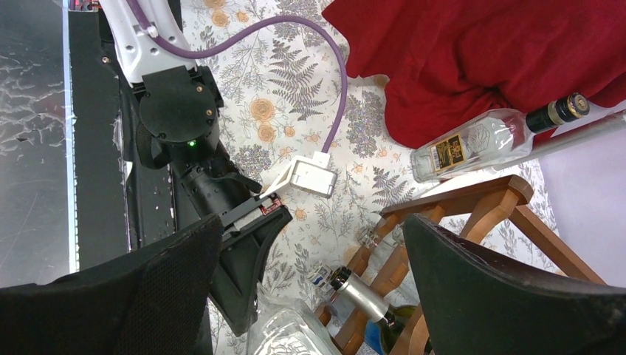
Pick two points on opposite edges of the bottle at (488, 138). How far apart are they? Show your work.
Real size ~ 27.6 cm
Edges: (411, 160), (588, 111)
Size in the image = sqrt((588 - 411)**2 + (160 - 111)**2) = 184 px
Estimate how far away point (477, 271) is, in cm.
8.3
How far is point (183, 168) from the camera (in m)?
0.300
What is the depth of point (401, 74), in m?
0.455
